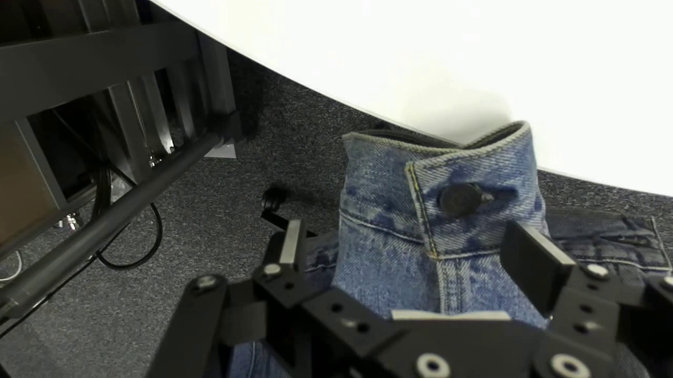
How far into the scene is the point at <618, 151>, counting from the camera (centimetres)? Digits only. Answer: 16.0
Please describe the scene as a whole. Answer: A blue denim garment with a button at its band is seen from above, with the black parts of a gripper in the foreground and darker fabric beside it. A white surface with a curved edge fills the upper right. On the left, a dark metal frame and black cables are visible over a dark grey, carpet-like floor.
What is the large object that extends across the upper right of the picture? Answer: It is a plain white surface with a curved edge, possibly a tabletop.
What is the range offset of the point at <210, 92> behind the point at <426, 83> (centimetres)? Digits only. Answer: 73.1
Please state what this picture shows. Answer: The picture shows a folded blue denim garment between the black jaws of a gripper, with a white surface above it and a dark grey floor below.
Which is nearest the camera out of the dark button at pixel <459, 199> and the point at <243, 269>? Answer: dark button at pixel <459, 199>
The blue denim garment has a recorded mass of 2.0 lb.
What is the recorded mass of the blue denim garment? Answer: The recorded mass of the blue denim garment is 2.0 lb.
